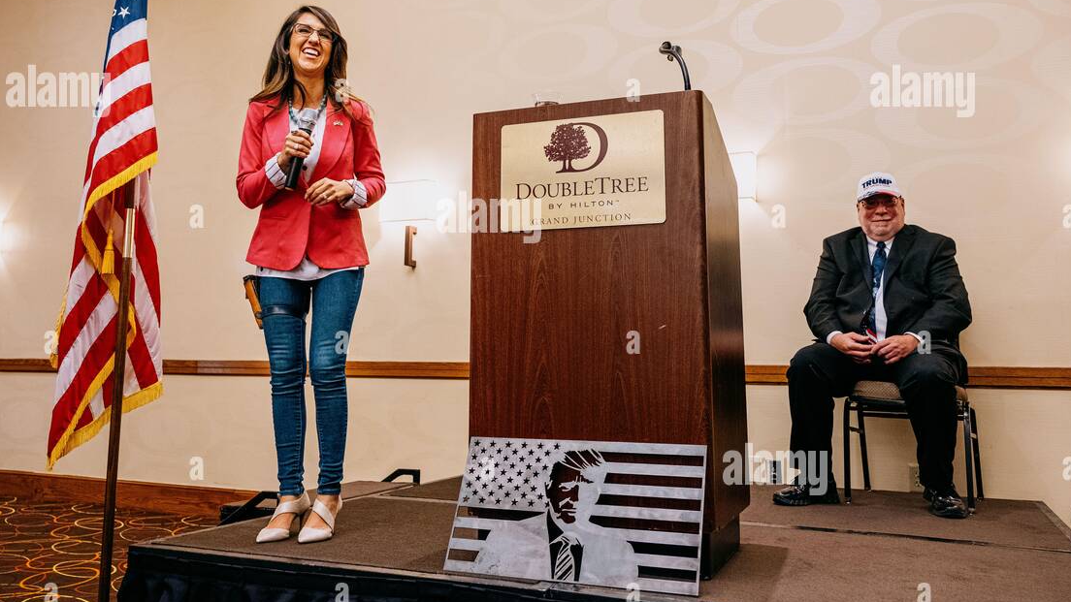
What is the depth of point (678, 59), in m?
1.926
